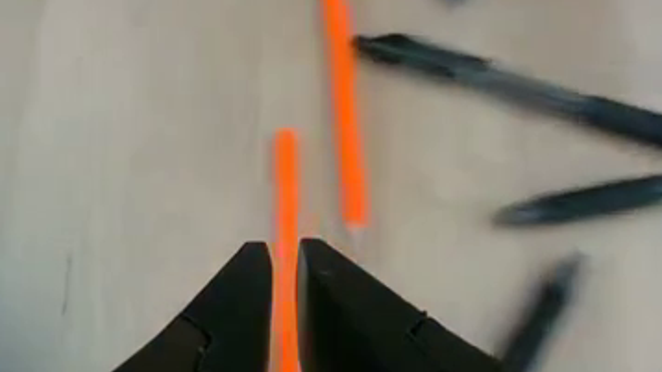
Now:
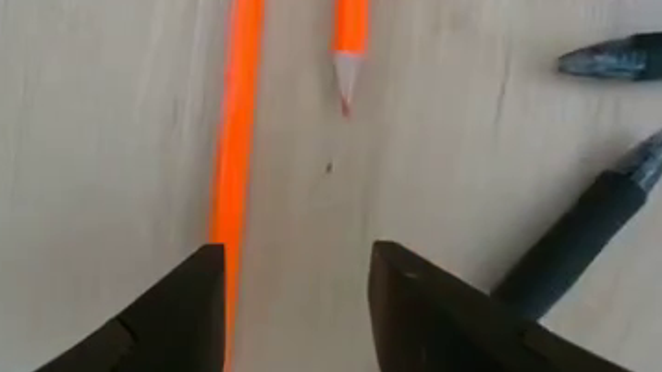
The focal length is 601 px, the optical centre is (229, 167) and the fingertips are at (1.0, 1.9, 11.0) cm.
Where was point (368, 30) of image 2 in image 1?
[366, 208]
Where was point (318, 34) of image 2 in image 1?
[334, 214]
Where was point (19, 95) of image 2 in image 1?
[136, 269]
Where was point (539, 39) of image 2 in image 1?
[478, 204]
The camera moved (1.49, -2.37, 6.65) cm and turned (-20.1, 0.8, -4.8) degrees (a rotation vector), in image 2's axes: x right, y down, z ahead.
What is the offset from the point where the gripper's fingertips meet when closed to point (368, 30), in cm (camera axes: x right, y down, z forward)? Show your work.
In image 1: (366, 208)
Lens distortion: small
Without the rotation = (366, 208) rotated by (20.1, -0.8, 4.8) degrees = (367, 5)
Parallax in y = 5 - 30 = -25 px
Pixels from centre = 5 - 167 = -162 px
Depth = (focal length · move down - pixels from centre · move ahead) / parallax = (601 · (-2.37) - (-162) · 6.65) / (-25) = (-1424.37 - (-1077.3)) / (-25) = -347.07 / (-25) = 13.9 cm
Right of the camera = (x - centre x) · depth / focal length = (368 - 229) · 13.9 / 601 = 3.2 cm
Down from the camera = (y - centre y) · depth / focal length = (30 - 167) · 13.9 / 601 = -3.2 cm
Offset = (right, down, depth) - fingertips = (3.2, -3.2, 13.9) - (1.0, 1.9, 11.0) = (2.2, -5.1, 2.9) cm
Between the fingers? no
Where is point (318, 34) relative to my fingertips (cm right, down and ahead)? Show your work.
In image 1: (334, 214)
Lens distortion: small
Without the rotation = (334, 214) rotated by (20.1, -0.8, 4.8) degrees = (333, 8)
Parallax in y = 8 - 34 = -26 px
Pixels from centre = 8 - 167 = -159 px
Depth = (focal length · move down - pixels from centre · move ahead) / parallax = (601 · (-2.37) - (-159) · 6.65) / (-26) = (-1424.37 - (-1057.35)) / (-26) = -367.02 / (-26) = 14.1 cm
Right of the camera = (x - centre x) · depth / focal length = (318 - 229) · 14.1 / 601 = 2.1 cm
Down from the camera = (y - centre y) · depth / focal length = (34 - 167) · 14.1 / 601 = -3.1 cm
Offset = (right, down, depth) - fingertips = (2.1, -3.1, 14.1) - (1.0, 1.9, 11.0) = (1.1, -5.0, 3.1) cm
Between the fingers? no
